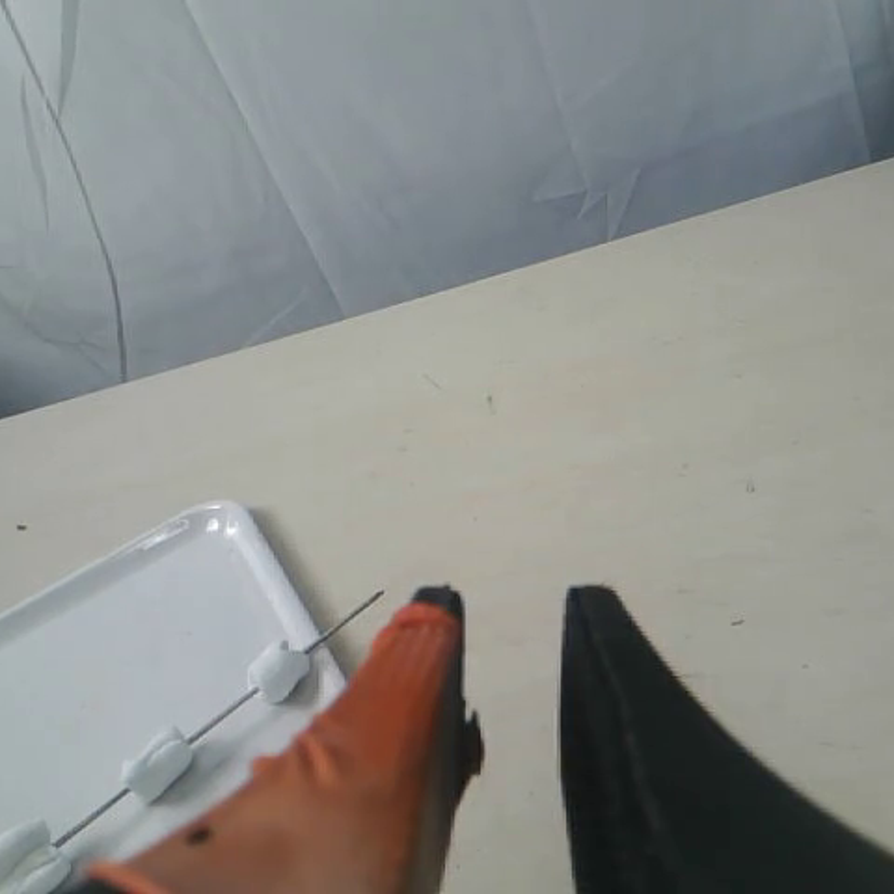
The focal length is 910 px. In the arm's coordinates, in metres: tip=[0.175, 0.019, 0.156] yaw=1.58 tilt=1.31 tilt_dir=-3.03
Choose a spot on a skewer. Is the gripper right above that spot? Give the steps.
Skewer: at (345, 617)
Where the gripper would land: below the image
Offset right in the image ≈ -0.146 m
Offset up in the image ≈ 0.203 m
Image right, in the arm's axes = (cos(yaw), sin(yaw)) = (cos(1.58), sin(1.58)) = (-0.009, 1.000)
Image up, in the arm's axes = (-sin(yaw), cos(yaw)) = (-1.000, -0.009)
Move = offset right × image right + offset up × image up = -0.146 × (-0.009, 1.000) + 0.203 × (-1.000, -0.009) = (-0.202, -0.148) m
New position = tip + move = (0.175, 0.019) + (-0.202, -0.148) = (-0.027, -0.129) m
Length of the move = √((-0.202)² + (-0.148)²) = 0.250 m
Lined up (within 0.02 m)? 0.250 ≥ 0.02, so no
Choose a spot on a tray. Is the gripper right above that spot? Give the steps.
Tray: at (246, 541)
Where the gripper would land: below the image
Offset right in the image ≈ -0.210 m
Offset up in the image ≈ 0.267 m
Image right, in the arm's axes = (cos(yaw), sin(yaw)) = (cos(1.58), sin(1.58)) = (-0.009, 1.000)
Image up, in the arm's axes = (-sin(yaw), cos(yaw)) = (-1.000, -0.009)
Move = offset right × image right + offset up × image up = -0.210 × (-0.009, 1.000) + 0.267 × (-1.000, -0.009) = (-0.265, -0.212) m
New position = tip + move = (0.175, 0.019) + (-0.265, -0.212) = (-0.090, -0.193) m
Length of the move = √((-0.265)² + (-0.212)²) = 0.339 m
Lined up (within 0.02 m)? 0.339 ≥ 0.02, so no
